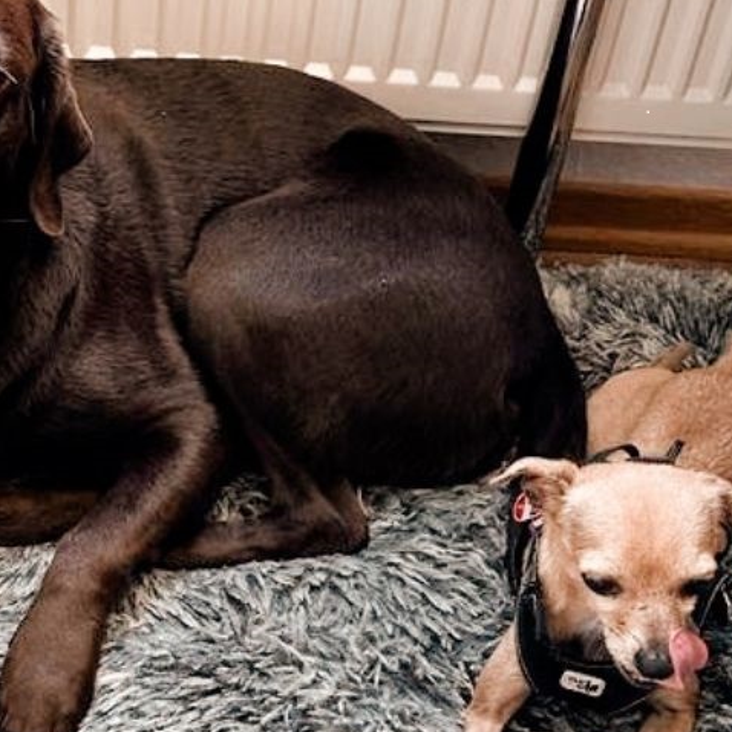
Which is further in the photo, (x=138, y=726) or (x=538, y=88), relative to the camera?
(x=538, y=88)

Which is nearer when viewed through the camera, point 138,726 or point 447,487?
point 138,726

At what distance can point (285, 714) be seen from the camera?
4.24 feet

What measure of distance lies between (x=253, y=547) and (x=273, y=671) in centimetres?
16

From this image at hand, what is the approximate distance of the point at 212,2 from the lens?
5.94 ft

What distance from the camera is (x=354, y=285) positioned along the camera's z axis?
147cm

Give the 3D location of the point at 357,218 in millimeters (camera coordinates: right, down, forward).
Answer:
(-9, -134, 1519)

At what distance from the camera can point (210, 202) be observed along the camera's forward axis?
5.11 ft

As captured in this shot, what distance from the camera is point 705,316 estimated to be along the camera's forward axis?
6.25 feet

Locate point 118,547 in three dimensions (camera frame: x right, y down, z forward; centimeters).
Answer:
(-21, 15, 137)

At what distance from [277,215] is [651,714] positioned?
1.81ft

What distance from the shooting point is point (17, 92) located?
4.10 ft

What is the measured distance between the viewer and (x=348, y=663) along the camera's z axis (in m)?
1.35

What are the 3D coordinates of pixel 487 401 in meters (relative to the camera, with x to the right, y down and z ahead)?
(0.11, 0.03, 1.53)

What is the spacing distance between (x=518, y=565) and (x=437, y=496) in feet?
0.50

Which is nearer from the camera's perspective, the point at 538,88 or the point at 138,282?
the point at 138,282

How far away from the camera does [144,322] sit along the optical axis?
1.47 metres

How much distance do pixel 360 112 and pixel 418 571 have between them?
480 mm

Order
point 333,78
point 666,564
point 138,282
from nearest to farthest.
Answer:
1. point 666,564
2. point 138,282
3. point 333,78

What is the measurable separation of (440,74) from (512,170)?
7.9 inches

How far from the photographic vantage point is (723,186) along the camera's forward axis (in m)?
2.07

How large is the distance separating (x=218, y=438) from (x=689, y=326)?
0.66 meters

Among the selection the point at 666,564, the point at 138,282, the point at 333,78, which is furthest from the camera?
the point at 333,78
